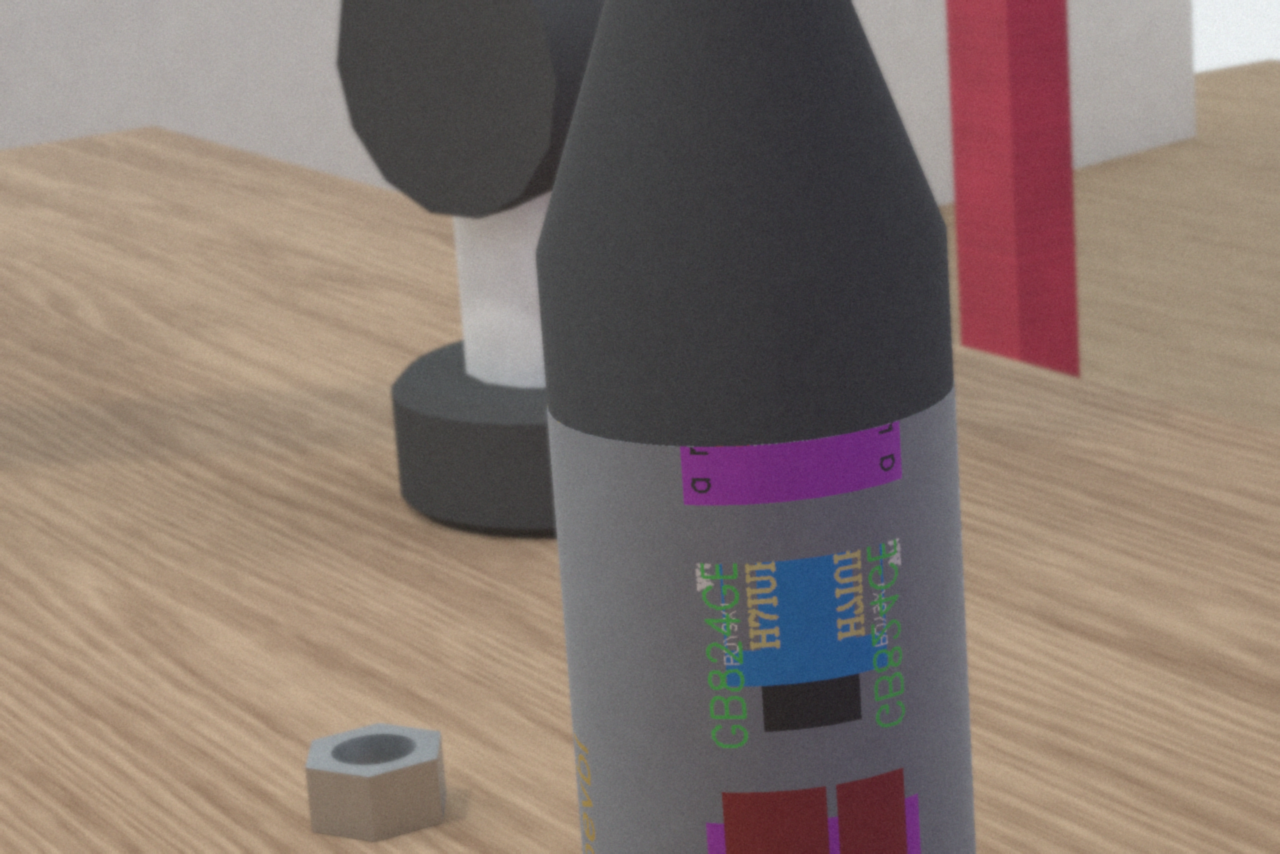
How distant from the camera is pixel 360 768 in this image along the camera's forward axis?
61.2 cm

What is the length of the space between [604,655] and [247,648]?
28.4cm

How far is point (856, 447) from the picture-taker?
44.2 cm

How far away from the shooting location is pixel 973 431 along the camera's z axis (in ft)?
2.835

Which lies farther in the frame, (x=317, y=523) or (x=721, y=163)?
(x=317, y=523)

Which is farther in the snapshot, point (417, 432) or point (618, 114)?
point (417, 432)

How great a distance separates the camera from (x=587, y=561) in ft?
1.500

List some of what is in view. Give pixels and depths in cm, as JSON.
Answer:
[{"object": "nut", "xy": [376, 782], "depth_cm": 60.8}]

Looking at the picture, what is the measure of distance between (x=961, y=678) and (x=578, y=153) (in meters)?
0.097

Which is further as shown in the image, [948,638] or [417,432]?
[417,432]

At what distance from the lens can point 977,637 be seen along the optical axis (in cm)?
70.1

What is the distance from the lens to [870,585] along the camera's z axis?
1.469ft

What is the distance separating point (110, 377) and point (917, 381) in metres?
0.584

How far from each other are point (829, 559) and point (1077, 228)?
4.828 m

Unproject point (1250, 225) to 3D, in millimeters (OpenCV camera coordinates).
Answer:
(990, -327, 5140)

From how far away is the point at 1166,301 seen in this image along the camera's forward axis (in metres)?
4.674

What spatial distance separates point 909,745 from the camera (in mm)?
458

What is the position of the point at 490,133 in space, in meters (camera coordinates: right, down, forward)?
(-0.036, -0.071, 0.772)
